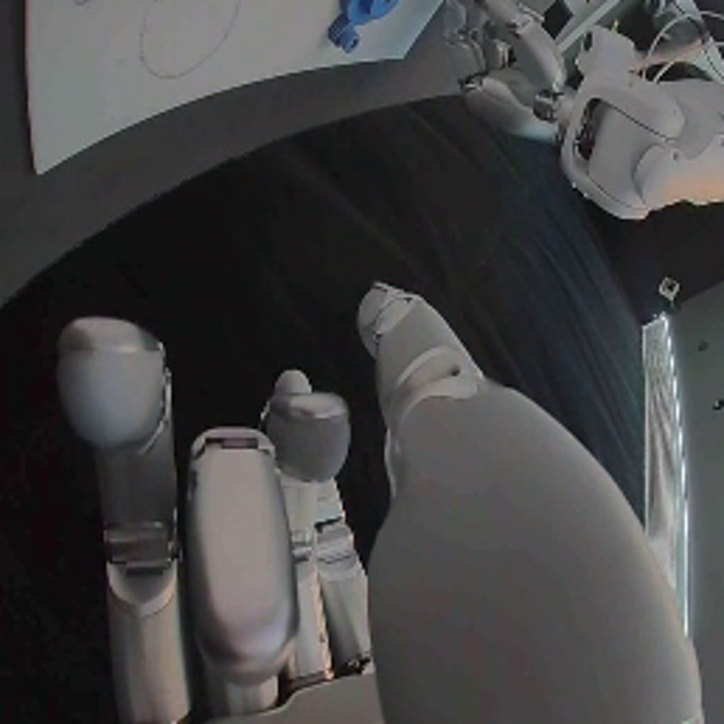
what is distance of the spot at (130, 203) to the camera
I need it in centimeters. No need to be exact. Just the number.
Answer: 26
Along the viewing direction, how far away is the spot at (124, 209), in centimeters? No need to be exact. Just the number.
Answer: 26
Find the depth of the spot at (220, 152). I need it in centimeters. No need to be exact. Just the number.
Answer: 31
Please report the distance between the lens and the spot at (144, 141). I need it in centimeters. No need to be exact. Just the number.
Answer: 22
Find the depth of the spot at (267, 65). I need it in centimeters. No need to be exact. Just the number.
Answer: 26
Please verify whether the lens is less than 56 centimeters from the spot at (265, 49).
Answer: yes
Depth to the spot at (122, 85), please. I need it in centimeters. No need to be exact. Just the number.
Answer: 17
